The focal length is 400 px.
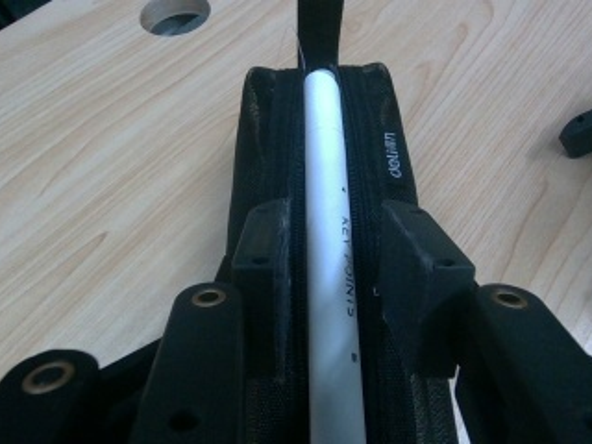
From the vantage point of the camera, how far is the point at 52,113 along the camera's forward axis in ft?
0.79

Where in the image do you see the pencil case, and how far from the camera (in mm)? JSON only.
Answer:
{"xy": [374, 161], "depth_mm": 130}

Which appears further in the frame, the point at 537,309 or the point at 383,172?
the point at 383,172

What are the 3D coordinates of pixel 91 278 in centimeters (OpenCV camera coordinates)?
(-9.6, 2.7, 18.9)

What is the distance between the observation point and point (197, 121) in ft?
0.77

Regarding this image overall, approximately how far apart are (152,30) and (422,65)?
0.625ft

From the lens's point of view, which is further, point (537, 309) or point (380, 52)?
point (380, 52)

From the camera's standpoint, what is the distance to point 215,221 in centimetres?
20.2

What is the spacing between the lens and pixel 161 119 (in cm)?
23.6

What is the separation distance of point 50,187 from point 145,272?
0.256ft

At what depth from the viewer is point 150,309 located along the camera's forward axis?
0.18 meters

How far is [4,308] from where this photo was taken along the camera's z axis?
0.18 meters

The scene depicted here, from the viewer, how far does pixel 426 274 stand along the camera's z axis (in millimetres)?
73

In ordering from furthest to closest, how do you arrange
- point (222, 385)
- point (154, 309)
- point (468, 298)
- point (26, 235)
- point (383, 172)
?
point (26, 235) → point (154, 309) → point (383, 172) → point (468, 298) → point (222, 385)

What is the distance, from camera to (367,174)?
12.6 cm

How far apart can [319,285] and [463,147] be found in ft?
0.52

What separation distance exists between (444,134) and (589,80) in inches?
3.98

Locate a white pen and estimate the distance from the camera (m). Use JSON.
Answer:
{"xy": [332, 259], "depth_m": 0.101}

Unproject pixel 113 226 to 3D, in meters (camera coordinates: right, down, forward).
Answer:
(-0.092, 0.002, 0.202)
